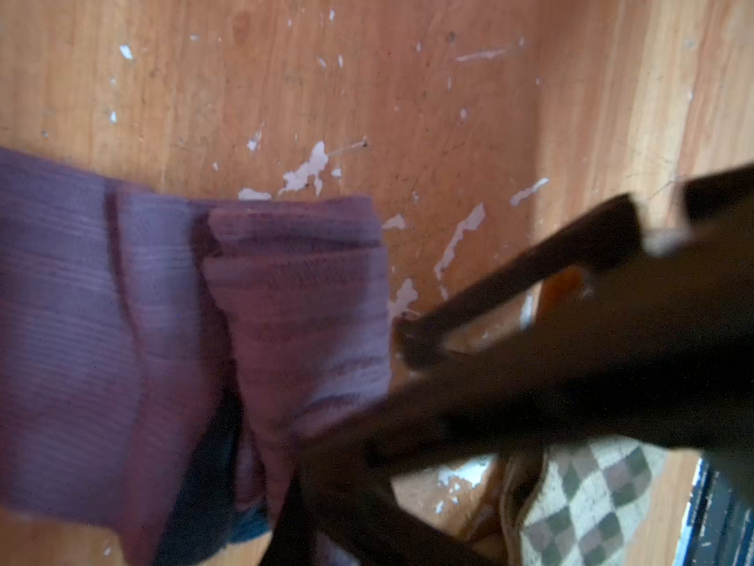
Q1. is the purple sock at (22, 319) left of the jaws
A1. yes

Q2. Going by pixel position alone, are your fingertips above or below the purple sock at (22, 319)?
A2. In the shot, the fingertips are below the purple sock at (22, 319).

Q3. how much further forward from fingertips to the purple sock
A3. Ignoring sideways offset, the purple sock is ahead of the fingertips along the approach axis by 12mm.

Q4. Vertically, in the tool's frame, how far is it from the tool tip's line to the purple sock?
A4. On the wrist cam picture, the purple sock is away from where the fingers aim, vertically, by 38mm up.

